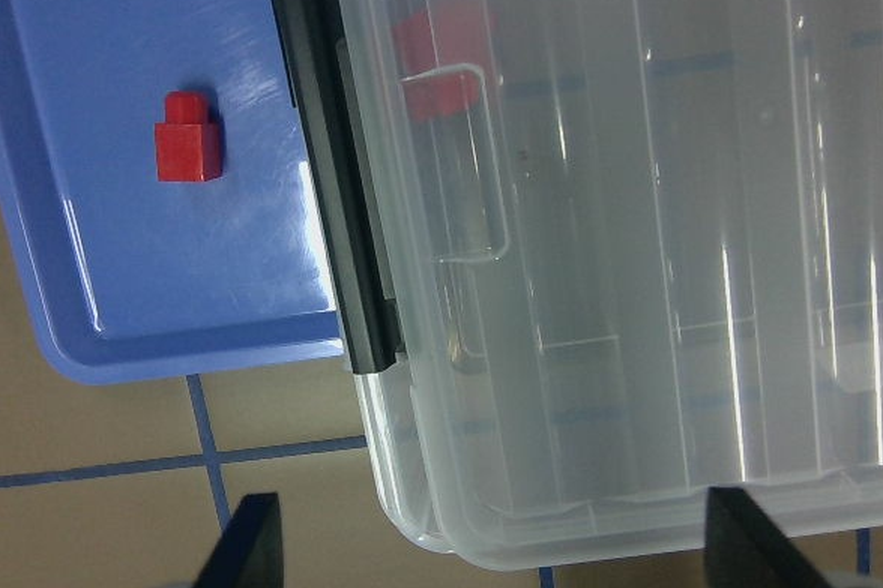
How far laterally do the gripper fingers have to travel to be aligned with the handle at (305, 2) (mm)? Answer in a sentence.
Lining my fingers up with the handle at (305, 2) takes a sideways move of 65 mm left.
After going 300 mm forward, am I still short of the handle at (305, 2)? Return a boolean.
False
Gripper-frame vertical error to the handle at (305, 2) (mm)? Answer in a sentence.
In the gripper's frame, the handle at (305, 2) sits relative to its pointing line, up or down, at 147 mm up.
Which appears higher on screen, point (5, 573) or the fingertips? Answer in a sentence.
The fingertips are higher in the picture.
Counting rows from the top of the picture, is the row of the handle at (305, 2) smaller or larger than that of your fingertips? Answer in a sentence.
The row number is smaller for the handle at (305, 2).
